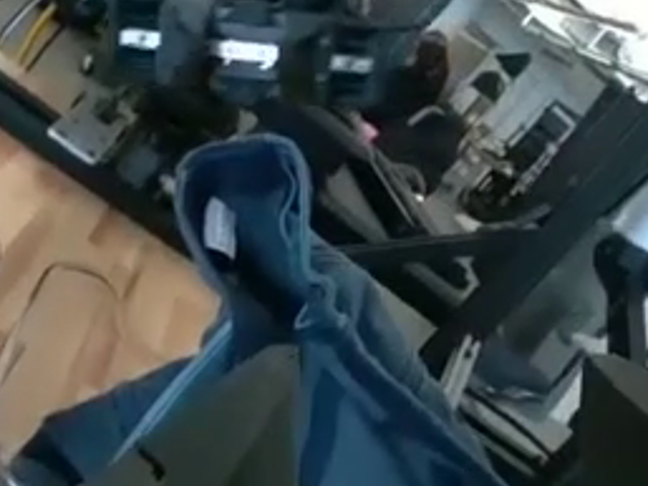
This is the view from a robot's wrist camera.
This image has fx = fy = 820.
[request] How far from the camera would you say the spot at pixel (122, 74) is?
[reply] 566 mm
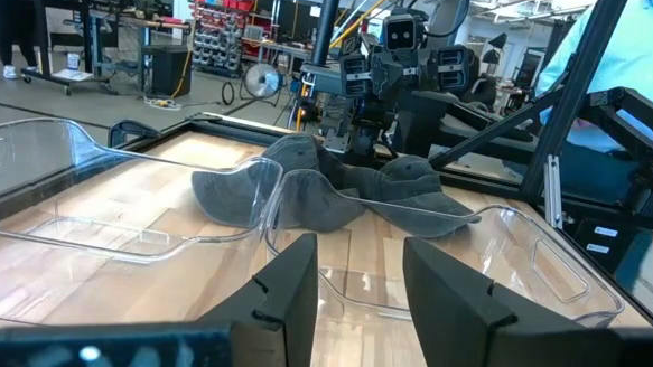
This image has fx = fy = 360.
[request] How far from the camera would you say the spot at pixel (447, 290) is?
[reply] 75 mm
